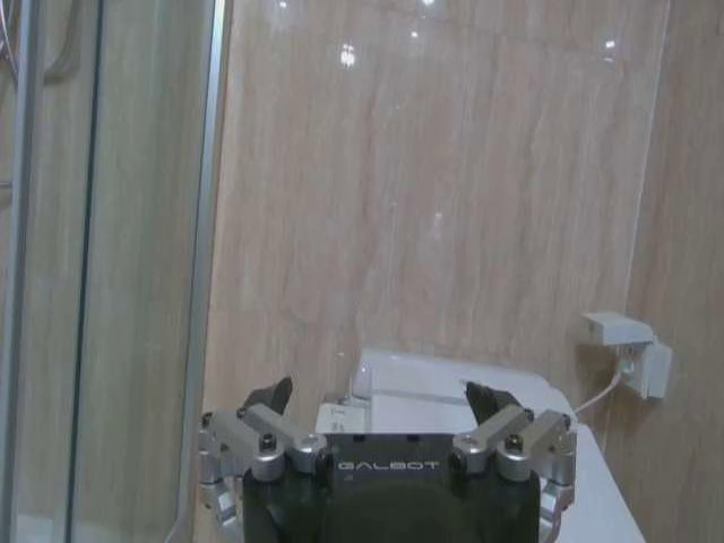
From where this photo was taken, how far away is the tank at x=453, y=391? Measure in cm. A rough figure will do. 64
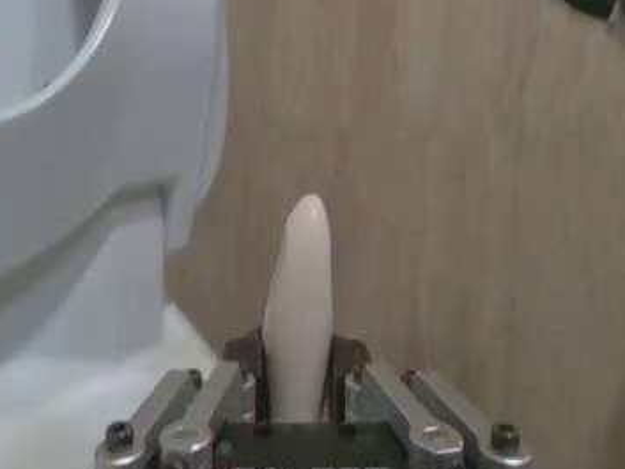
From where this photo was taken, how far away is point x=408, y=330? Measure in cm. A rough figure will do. 66
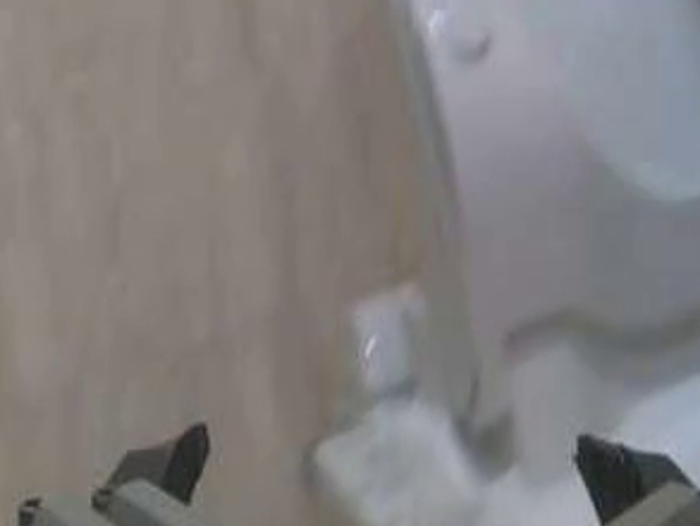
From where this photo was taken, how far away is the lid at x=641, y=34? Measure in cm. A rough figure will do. 62
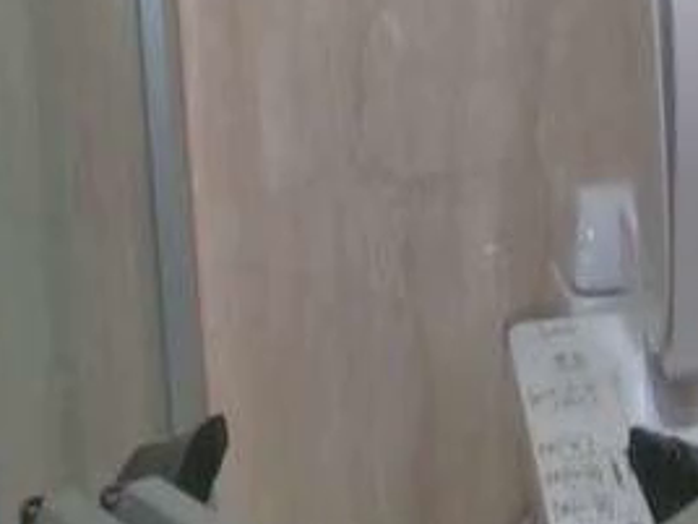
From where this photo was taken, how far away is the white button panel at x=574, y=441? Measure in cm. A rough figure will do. 52
